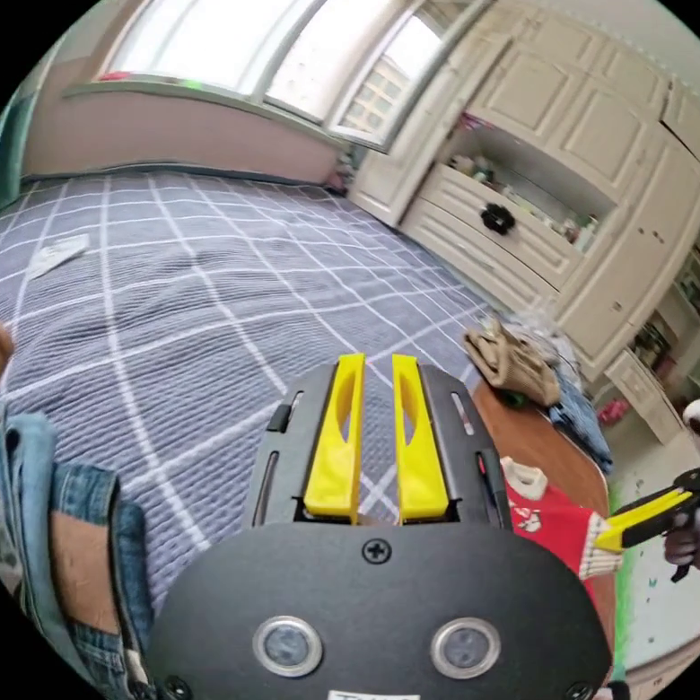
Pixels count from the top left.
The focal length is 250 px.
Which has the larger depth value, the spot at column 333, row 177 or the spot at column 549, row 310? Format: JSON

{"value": "spot at column 333, row 177"}

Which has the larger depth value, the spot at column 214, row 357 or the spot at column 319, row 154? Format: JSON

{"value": "spot at column 319, row 154"}

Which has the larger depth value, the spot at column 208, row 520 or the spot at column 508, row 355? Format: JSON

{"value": "spot at column 508, row 355"}

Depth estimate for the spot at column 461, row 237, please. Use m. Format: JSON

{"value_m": 2.11}

